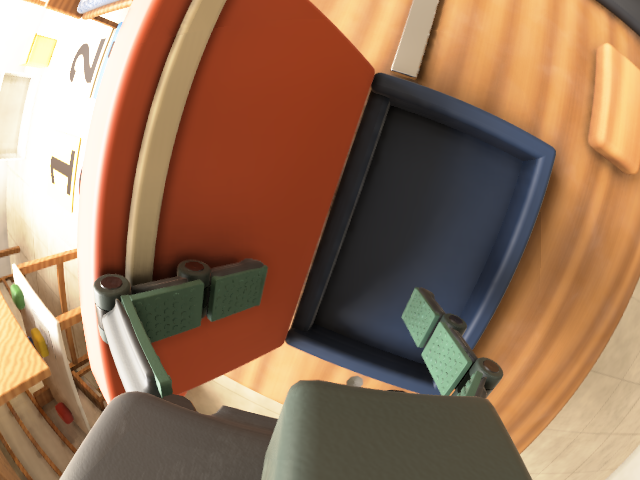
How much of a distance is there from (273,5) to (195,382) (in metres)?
0.23

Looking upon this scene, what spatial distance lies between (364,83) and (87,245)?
0.656 feet

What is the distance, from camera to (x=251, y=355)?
21.3 centimetres

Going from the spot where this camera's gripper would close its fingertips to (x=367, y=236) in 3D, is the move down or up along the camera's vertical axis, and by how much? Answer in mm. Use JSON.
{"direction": "up", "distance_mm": 30}

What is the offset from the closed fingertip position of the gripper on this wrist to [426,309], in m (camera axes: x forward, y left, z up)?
(-0.016, -0.063, -0.014)

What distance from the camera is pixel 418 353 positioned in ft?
0.86

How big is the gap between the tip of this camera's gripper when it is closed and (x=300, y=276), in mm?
57

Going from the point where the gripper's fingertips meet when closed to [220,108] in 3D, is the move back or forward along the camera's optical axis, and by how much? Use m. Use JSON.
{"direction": "back", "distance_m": 0.063}

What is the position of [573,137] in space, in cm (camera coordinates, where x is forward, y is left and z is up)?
(19.6, -26.6, 10.7)

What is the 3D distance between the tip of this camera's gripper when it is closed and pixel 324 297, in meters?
0.11

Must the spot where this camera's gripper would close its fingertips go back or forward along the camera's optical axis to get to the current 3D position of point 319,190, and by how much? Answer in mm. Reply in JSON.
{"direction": "forward", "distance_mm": 27}

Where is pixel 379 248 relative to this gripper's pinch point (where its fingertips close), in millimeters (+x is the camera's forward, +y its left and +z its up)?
(81, -55, 19)

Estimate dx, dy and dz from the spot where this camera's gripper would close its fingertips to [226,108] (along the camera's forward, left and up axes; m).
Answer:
(-0.060, 0.041, 0.084)

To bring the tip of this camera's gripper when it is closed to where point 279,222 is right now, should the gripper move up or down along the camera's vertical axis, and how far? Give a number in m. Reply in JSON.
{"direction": "up", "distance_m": 0.037}

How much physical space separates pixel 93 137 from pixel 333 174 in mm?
157

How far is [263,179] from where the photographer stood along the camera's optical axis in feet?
0.49

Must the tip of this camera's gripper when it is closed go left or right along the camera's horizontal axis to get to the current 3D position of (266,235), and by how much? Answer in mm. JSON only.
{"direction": "left", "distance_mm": 32}

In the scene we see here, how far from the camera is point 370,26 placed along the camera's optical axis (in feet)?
0.74

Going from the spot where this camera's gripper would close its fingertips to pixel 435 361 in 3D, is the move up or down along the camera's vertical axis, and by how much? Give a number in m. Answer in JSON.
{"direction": "down", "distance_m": 0.037}

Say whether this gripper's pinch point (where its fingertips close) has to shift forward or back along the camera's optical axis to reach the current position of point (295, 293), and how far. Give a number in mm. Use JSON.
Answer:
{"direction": "forward", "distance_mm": 60}
